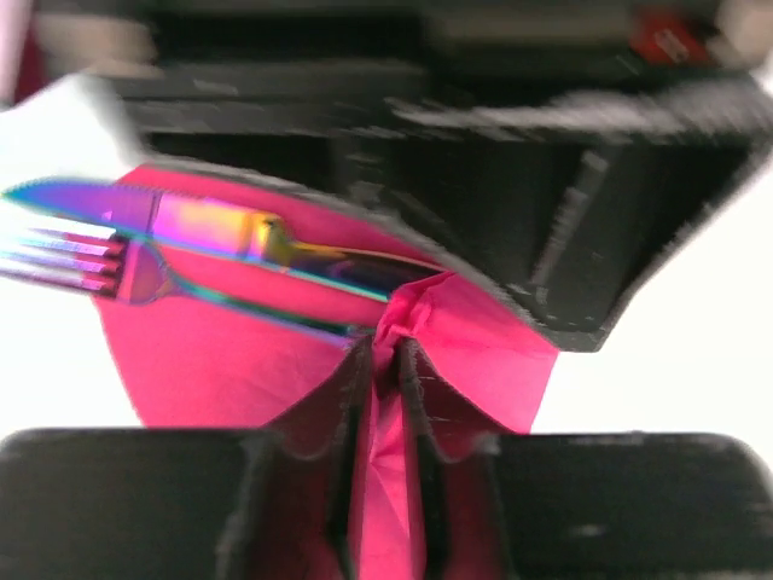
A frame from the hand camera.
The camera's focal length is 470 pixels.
Query: Starting from the centre of the picture, which direction leads away from the fork at (60, 253), right or left?
Result: Right
Query: Which direction should a lid resting on the utensil at (237, 232) be shifted in the image to cover the fork at (60, 253) instead, right or left?
Result: Left
